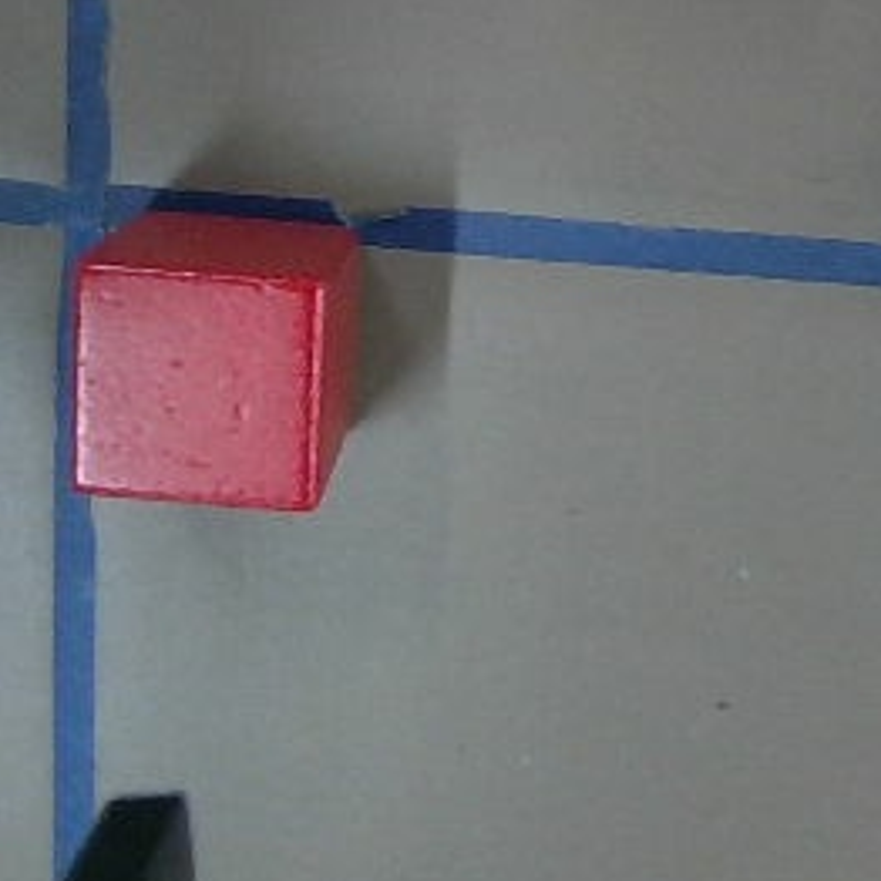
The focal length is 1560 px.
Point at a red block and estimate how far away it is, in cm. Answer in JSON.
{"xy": [216, 324], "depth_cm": 29.9}
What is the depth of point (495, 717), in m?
0.370
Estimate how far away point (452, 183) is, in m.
0.343
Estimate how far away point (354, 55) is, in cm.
33.7
